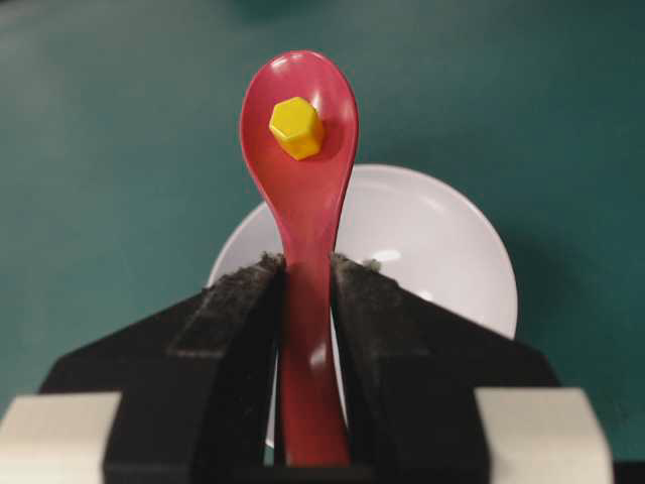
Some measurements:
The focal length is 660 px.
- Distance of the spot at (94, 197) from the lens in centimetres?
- approximately 48.0 centimeters
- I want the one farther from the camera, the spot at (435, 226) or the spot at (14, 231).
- the spot at (14, 231)
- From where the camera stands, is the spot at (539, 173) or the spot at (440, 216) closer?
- the spot at (440, 216)
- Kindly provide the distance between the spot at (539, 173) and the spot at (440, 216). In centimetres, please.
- approximately 9.6 centimeters
